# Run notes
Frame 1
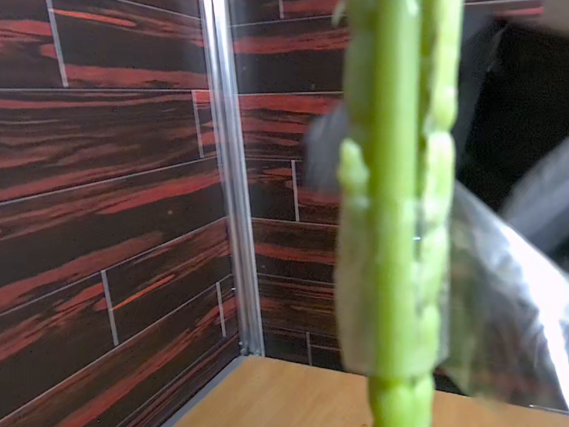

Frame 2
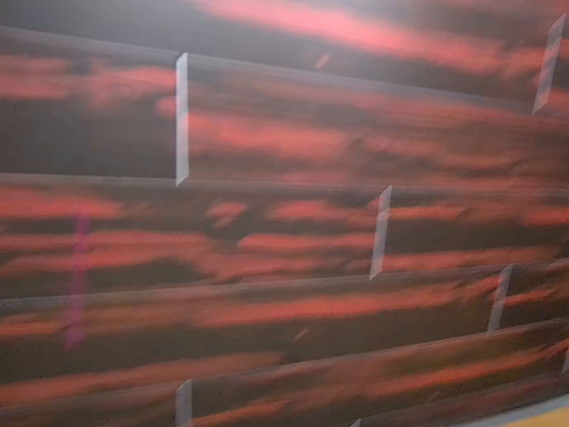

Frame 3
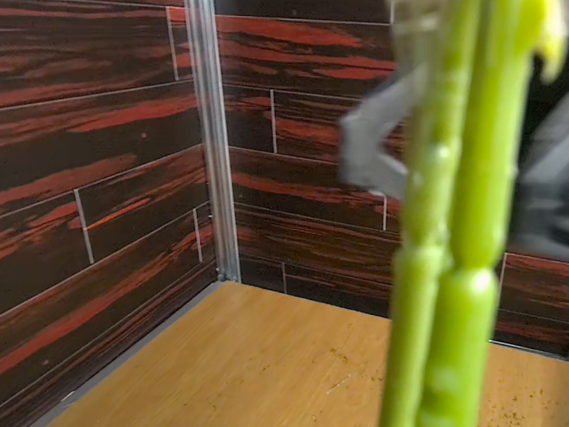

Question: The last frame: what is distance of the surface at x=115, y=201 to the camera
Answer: about 0.705 m

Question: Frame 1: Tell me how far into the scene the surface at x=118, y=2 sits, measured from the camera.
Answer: about 0.630 m

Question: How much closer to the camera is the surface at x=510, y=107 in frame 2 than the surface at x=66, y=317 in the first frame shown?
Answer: 0.105 m

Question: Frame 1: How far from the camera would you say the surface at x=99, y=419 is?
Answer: about 0.649 m

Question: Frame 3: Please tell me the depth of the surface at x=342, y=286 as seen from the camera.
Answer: about 0.835 m

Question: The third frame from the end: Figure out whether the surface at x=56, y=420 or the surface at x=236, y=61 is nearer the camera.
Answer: the surface at x=56, y=420

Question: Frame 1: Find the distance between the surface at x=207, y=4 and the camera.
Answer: about 0.748 m

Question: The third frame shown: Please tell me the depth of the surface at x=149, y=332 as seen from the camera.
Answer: about 0.805 m

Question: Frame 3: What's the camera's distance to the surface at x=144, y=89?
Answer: about 0.713 m

